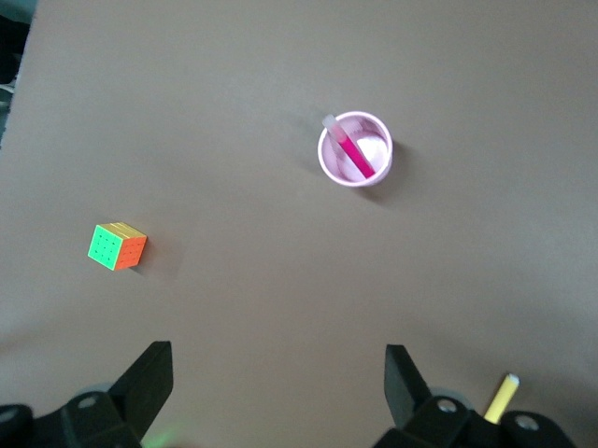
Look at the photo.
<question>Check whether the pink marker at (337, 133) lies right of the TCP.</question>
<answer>Yes</answer>
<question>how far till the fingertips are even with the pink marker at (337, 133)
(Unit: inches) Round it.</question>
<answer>Approx. 11 inches</answer>
